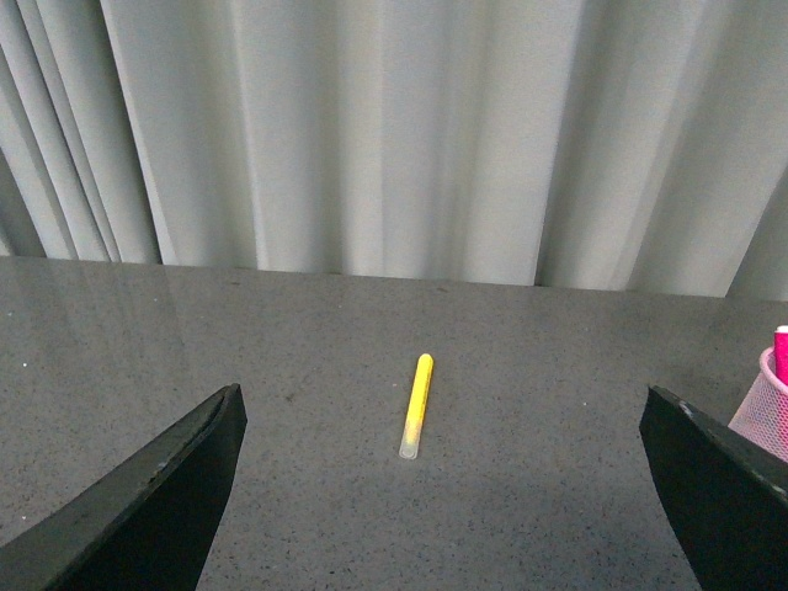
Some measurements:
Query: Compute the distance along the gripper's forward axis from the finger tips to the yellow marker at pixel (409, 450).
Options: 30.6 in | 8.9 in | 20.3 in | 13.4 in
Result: 8.9 in
